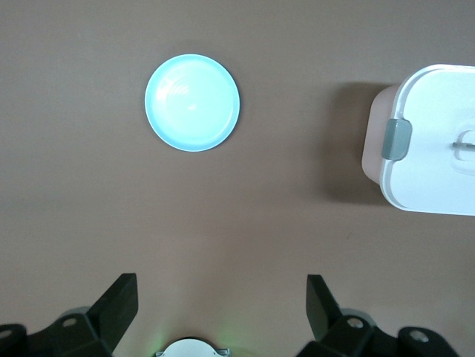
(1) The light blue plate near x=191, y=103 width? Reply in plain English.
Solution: That'd be about 187 millimetres.
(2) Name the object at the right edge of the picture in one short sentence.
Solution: It is a white lidded container with a grey latch.
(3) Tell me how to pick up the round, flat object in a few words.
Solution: Grip it by the rim.
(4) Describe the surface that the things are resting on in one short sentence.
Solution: They are on a plain, smooth, greyish-beige surface.
